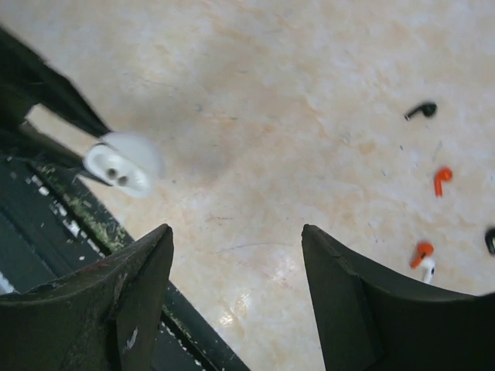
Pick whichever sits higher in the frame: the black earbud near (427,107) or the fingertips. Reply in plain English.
The black earbud near (427,107) is higher in the frame.
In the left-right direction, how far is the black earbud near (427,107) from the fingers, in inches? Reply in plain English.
Seen from the wrist camera, the black earbud near (427,107) is offset from the fingertips by 7.9 inches to the right.
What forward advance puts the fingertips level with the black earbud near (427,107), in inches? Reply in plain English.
The axial distance from the jaws to the black earbud near (427,107) is 7.7 inches.
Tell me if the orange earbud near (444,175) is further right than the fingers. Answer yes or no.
yes
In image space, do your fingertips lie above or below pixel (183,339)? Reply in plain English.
In the photo, the fingertips are above pixel (183,339).
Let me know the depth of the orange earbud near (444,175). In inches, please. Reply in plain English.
Relative to the camera, the orange earbud near (444,175) sits at a depth of 12.9 inches.
